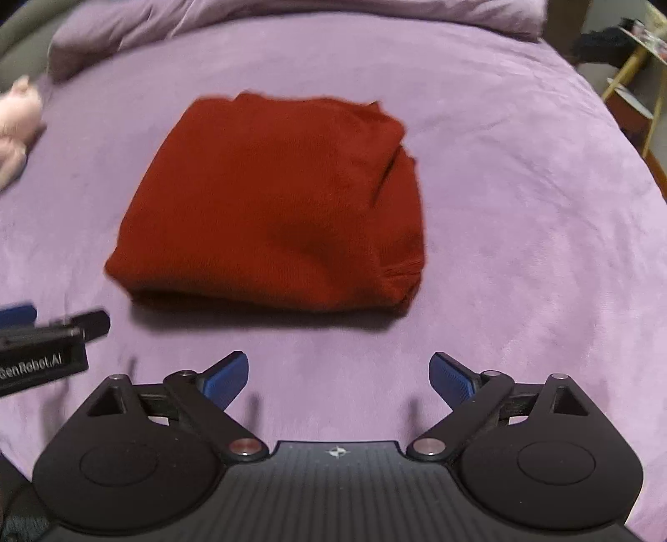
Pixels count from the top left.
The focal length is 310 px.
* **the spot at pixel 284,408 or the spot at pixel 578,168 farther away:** spot at pixel 578,168
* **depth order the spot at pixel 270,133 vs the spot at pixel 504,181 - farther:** spot at pixel 504,181
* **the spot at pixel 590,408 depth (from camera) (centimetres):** 6.2
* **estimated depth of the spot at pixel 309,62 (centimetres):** 40.7
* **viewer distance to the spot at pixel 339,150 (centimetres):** 22.4
